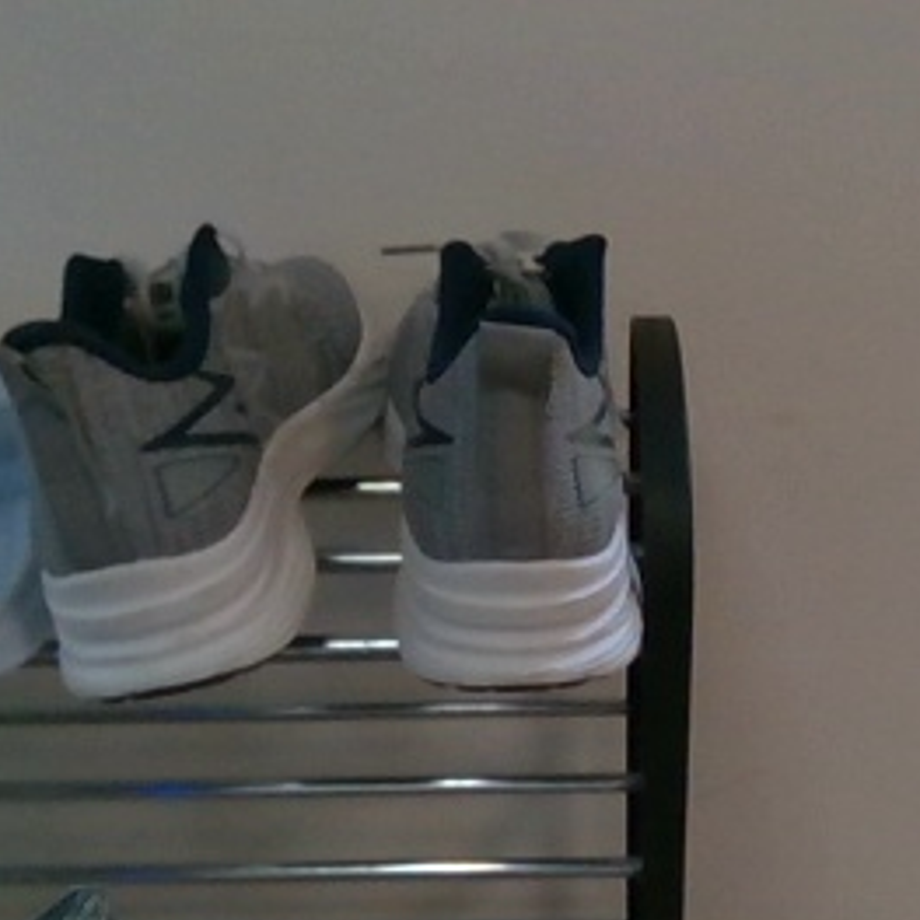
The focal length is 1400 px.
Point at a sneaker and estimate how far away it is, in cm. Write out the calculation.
Location: (519, 585)
Edge pixels: (404, 467), (617, 458)
Size in the image = √((617 - 404)² + (467 - 458)²) = 213 px
Real size ≈ 6.6 cm
Depth = focal length · real size / size in the image = 1400 · 6.6 / 213 = 43.4 cm
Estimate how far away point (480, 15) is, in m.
0.513
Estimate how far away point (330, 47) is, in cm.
51.9
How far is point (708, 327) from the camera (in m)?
0.581
